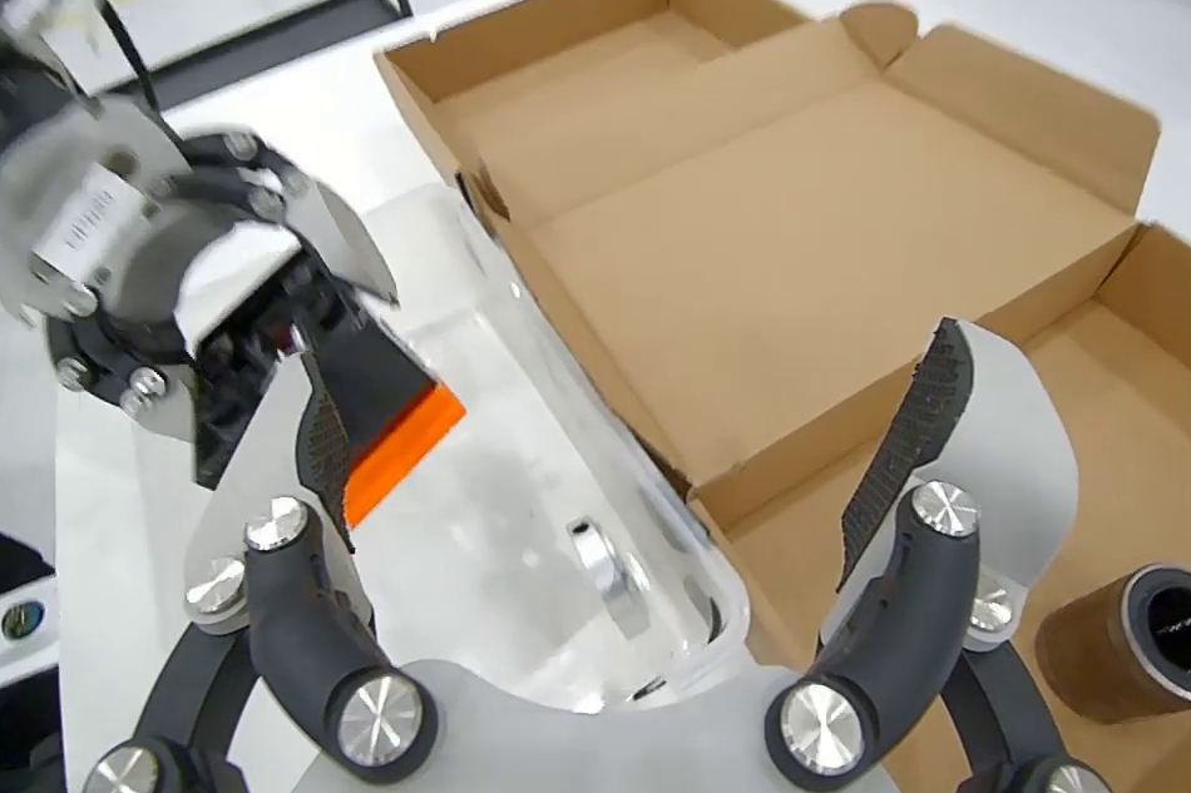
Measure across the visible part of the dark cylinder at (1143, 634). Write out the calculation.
Real span ≈ 5.1 cm
Edge pixels: (1132, 572), (1158, 713)
Span in the image = √((1158 − 1132)² + (713 − 572)²) = 143 px
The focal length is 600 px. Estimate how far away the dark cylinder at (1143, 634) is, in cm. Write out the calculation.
Distance = focal length × real span / span in the image = 600 × 5.1 / 143 = 21.4 cm
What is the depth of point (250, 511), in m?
0.087
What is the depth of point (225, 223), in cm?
20.8
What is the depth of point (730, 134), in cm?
42.9
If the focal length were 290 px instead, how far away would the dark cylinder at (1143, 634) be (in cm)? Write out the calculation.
Distance = focal length × real span / span in the image = 290 × 5.1 / 143 = 10.3 cm
